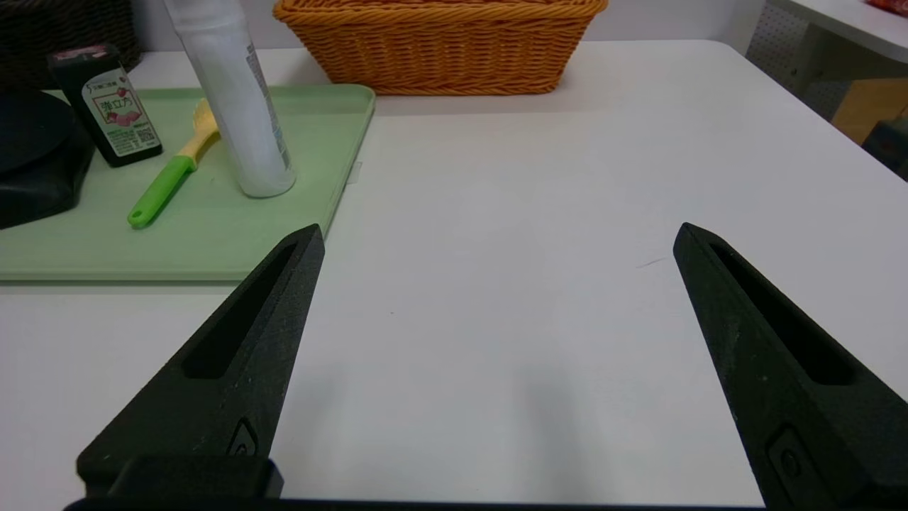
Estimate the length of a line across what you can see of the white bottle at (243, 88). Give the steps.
True size ≈ 3.5 cm
Opposite edges: (209, 102), (264, 81)
Apparent size = √((264 - 209)² + (102 - 81)²) = 59 px
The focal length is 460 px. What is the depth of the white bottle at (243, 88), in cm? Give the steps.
Depth = focal length · true size / apparent size = 460 · 3.5 / 59 = 27.3 cm
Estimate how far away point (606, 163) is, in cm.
35.1
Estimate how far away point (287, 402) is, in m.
0.21
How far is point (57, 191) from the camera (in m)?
0.32
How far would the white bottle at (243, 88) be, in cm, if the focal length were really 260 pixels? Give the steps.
Depth = focal length · true size / apparent size = 260 · 3.5 / 59 = 15.4 cm
